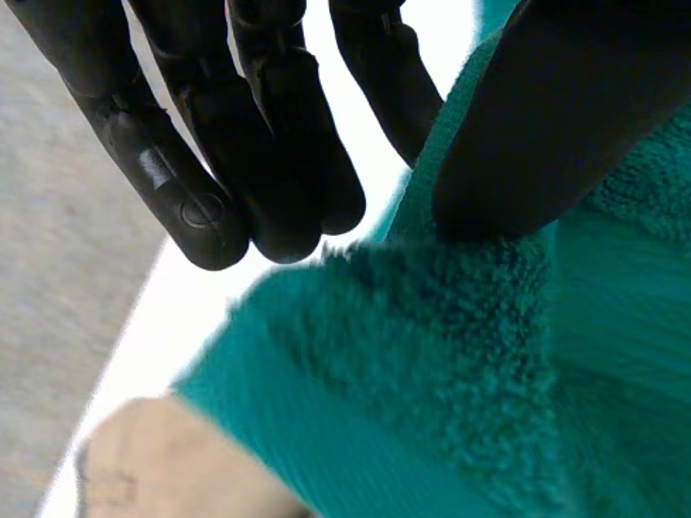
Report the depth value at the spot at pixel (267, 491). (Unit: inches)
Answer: Approx. 8.2 inches
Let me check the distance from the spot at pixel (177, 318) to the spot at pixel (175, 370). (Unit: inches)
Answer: Approx. 2.4 inches
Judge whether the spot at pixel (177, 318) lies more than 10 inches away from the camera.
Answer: Yes
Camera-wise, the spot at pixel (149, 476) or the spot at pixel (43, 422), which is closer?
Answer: The spot at pixel (149, 476)
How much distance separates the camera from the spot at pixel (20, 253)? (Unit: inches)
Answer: Approx. 21.6 inches
